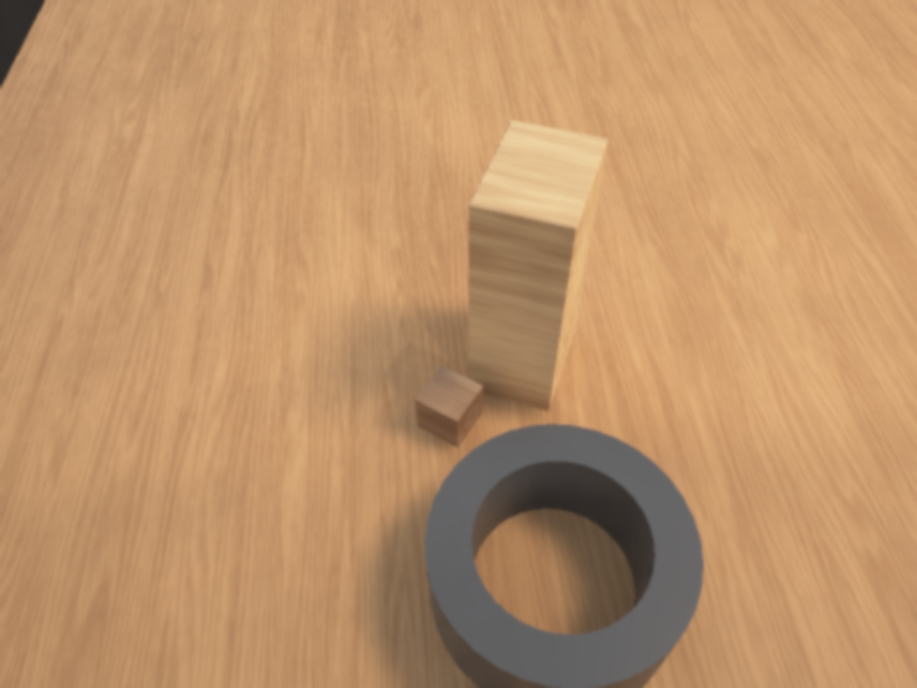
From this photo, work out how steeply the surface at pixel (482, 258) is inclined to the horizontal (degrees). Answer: 90 degrees
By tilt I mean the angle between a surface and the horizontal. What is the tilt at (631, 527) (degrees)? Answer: 90 degrees
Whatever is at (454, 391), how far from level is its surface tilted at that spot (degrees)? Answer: 0 degrees
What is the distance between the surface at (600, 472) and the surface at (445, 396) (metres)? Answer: 0.093 meters
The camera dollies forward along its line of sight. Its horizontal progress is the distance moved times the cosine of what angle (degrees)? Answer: 52 degrees
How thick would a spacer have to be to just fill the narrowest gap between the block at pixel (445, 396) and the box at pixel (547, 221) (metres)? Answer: 0.009 meters
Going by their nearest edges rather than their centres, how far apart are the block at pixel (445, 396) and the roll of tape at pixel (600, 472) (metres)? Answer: 0.028 meters
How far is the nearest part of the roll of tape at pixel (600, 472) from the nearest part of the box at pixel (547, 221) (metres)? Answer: 0.038 meters
